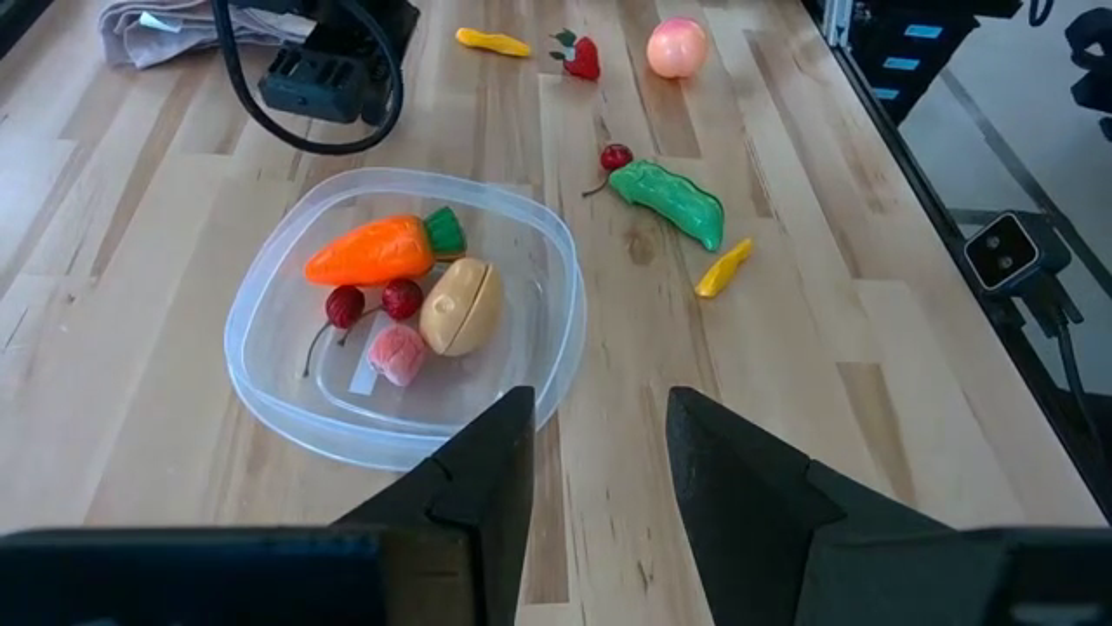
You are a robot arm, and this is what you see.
### Find the distance between the red cherry at <403, 296> and the camera.
about 0.316 m

### Let's figure out how wide the tupperware is.
about 0.208 m

### I need the width of the carrot.
about 0.036 m

### Say the depth of the tupperware.
about 0.295 m

### Roughly how long would you say the carrot is?
about 0.090 m

